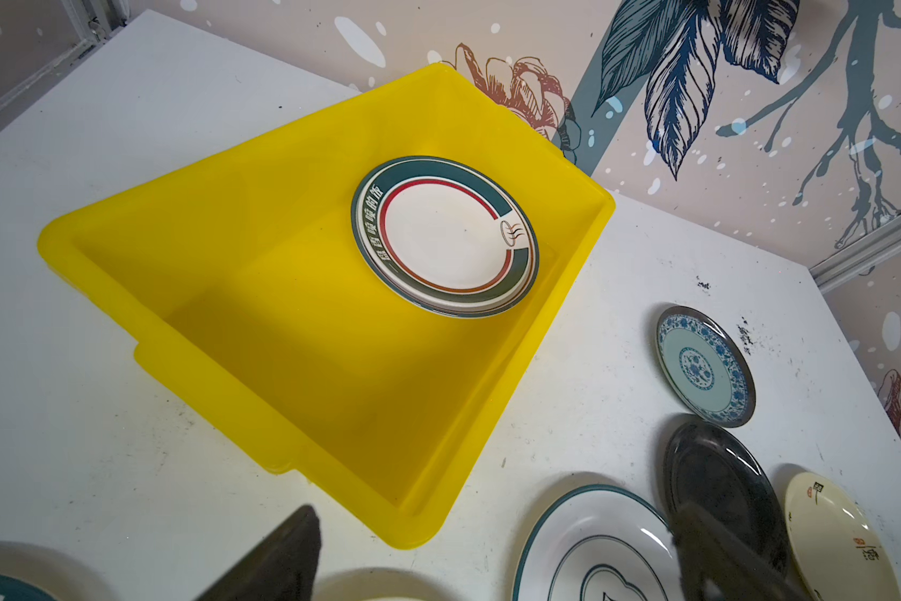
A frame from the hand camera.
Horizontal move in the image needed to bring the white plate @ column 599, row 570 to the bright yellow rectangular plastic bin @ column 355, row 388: left.
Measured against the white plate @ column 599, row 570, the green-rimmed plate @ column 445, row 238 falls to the left in the image.
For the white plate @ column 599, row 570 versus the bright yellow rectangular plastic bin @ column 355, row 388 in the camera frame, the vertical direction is down.
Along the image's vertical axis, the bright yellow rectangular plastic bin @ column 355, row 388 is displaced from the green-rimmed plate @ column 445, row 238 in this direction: down.
